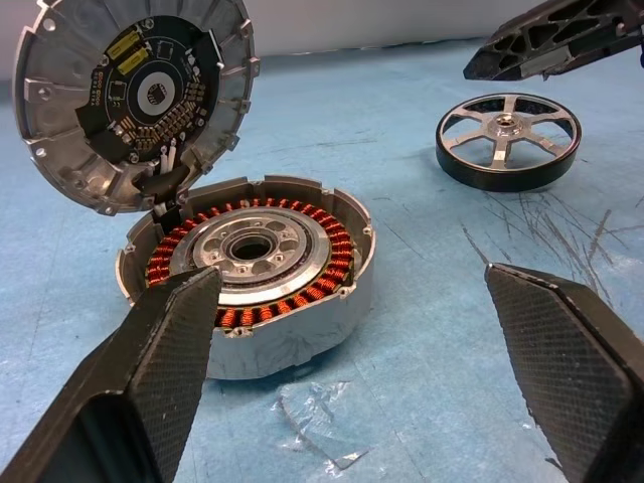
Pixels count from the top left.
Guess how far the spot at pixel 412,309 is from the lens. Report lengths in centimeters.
17.5 cm
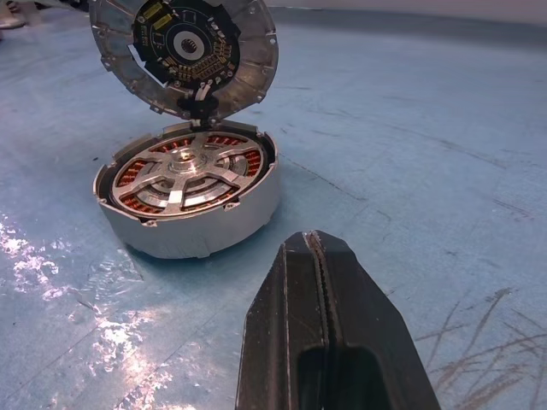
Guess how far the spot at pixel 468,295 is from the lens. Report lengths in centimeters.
14.4 cm
